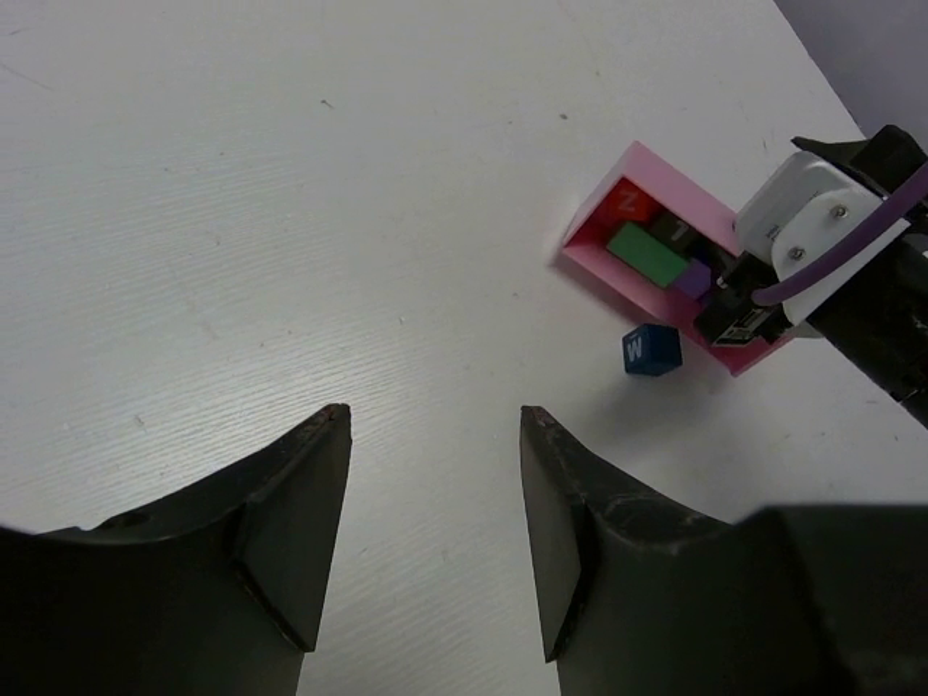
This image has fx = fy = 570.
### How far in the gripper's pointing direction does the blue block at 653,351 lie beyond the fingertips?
17.7 centimetres

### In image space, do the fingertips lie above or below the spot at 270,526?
Above

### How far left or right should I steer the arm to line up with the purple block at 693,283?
19.1 centimetres right

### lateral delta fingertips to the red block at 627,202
13.0 centimetres right

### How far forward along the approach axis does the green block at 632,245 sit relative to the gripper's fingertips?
25.5 centimetres

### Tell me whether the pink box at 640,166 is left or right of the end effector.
Right

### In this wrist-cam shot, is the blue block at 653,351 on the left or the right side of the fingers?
Right

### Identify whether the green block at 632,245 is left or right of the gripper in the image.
Right

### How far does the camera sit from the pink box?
39.6 centimetres

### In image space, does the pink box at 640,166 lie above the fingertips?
Yes

